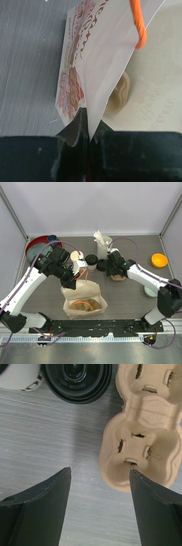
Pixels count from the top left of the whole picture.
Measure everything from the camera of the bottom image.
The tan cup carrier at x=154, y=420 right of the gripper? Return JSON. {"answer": true}
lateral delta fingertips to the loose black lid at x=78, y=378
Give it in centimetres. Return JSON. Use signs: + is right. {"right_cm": -2.7}
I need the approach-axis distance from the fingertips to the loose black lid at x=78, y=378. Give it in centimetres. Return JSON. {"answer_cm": 10.4}
